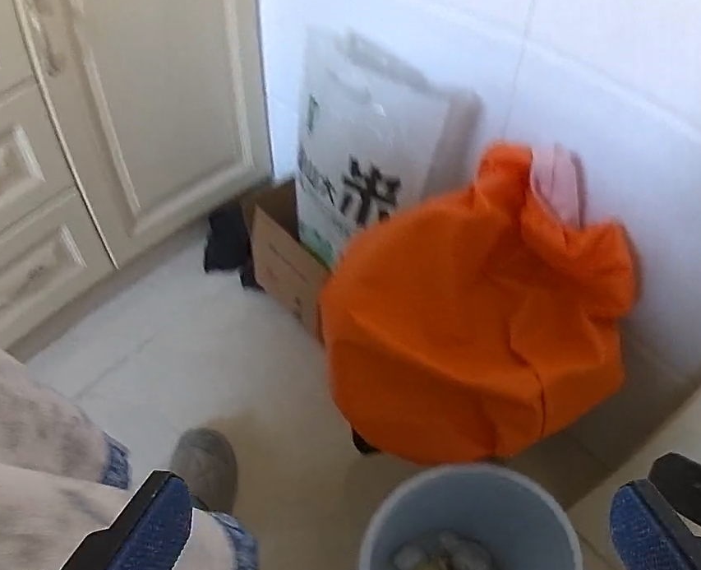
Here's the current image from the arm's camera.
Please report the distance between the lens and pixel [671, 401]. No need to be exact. 59 centimeters.
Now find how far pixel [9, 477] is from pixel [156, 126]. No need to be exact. 83 centimeters.
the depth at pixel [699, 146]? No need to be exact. 41 centimeters.
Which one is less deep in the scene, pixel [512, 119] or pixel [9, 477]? Pixel [9, 477].
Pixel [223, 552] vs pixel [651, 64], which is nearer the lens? Pixel [223, 552].
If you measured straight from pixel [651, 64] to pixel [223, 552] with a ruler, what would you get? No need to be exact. 54 centimeters.
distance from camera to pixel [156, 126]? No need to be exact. 86 centimeters.
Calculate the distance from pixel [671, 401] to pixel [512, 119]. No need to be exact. 43 centimeters.
